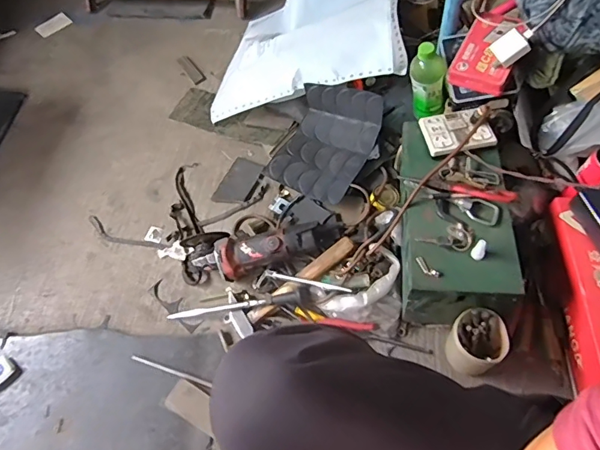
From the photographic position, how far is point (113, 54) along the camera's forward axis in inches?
45.85

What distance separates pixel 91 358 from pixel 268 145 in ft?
1.687

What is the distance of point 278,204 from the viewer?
933 millimetres

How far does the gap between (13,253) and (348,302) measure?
0.662 metres

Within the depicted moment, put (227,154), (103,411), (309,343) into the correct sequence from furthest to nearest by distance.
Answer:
(227,154) → (103,411) → (309,343)

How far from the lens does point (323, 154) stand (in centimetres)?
92.4

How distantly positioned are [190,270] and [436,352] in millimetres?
458

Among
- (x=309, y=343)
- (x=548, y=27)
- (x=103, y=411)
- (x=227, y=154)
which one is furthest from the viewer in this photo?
(x=227, y=154)

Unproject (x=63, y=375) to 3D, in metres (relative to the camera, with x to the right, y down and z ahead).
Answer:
(-0.389, 0.244, 0.807)

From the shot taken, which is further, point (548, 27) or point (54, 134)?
point (54, 134)

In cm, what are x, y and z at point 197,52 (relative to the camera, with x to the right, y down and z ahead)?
(-25.9, -43.9, 114.0)

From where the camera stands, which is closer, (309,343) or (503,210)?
(309,343)

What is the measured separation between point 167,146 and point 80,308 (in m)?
0.375

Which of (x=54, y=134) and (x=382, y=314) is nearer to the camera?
(x=382, y=314)

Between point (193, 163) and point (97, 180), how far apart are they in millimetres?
205

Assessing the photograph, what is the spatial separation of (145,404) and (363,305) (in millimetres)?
380

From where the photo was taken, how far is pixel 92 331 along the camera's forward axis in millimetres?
849

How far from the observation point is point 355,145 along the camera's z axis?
2.946 ft

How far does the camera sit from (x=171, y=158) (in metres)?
1.014

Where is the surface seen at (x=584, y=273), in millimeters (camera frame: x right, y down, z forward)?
(430, 70, 698)

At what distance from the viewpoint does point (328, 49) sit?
91.9 centimetres

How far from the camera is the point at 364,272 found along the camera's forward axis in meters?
0.798

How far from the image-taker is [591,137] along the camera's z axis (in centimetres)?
73.1
